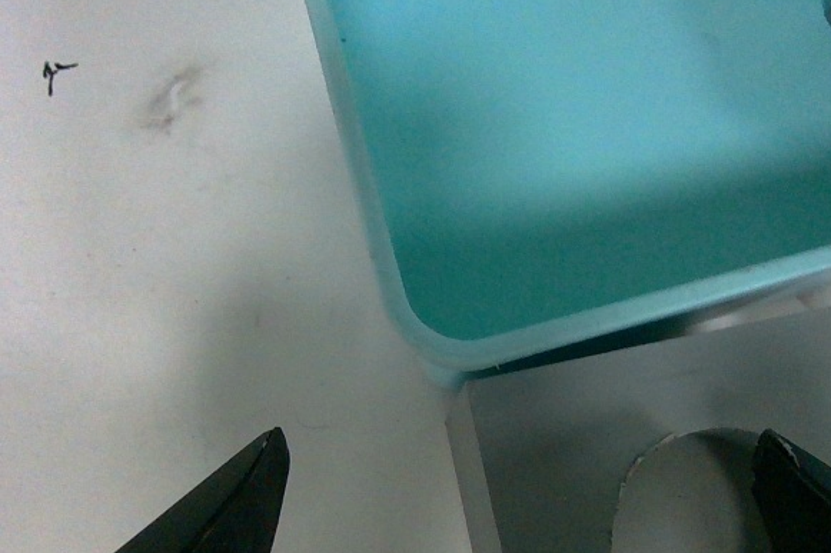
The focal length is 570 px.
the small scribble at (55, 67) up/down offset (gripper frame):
Up: 0.04 m
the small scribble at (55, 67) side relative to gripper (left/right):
Left
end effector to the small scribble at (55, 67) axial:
0.16 m
